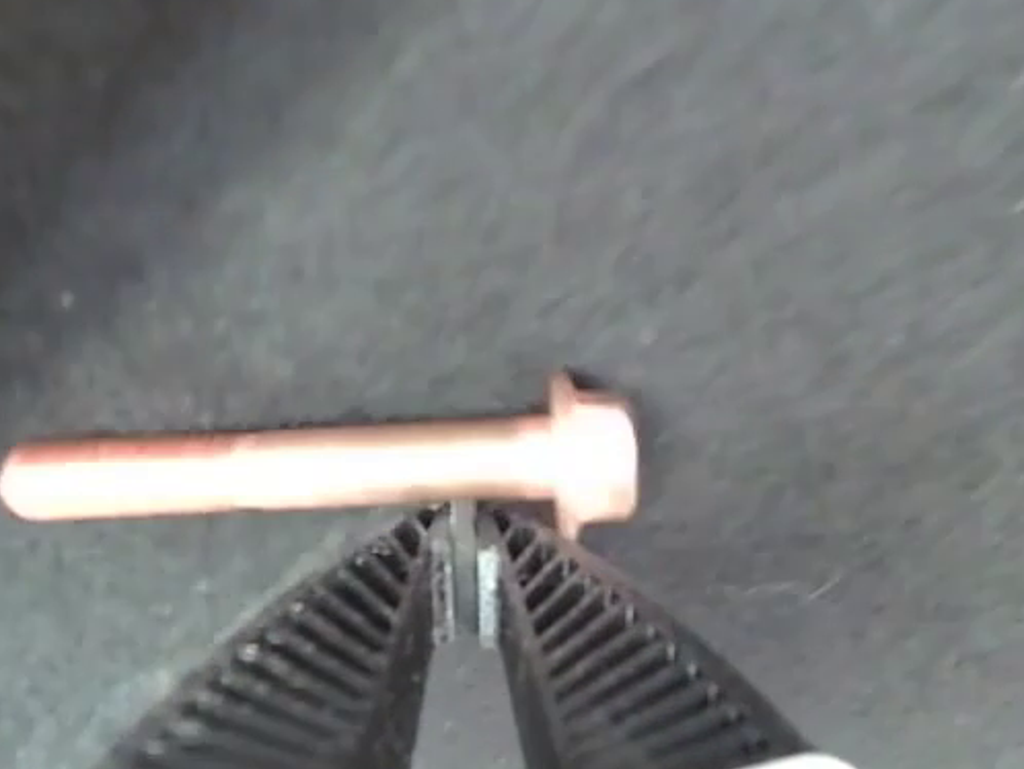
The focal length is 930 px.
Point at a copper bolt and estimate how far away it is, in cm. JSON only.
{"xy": [568, 457], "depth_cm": 12.5}
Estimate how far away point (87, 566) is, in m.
0.14
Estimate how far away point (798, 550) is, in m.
0.15
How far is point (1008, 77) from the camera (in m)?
0.10
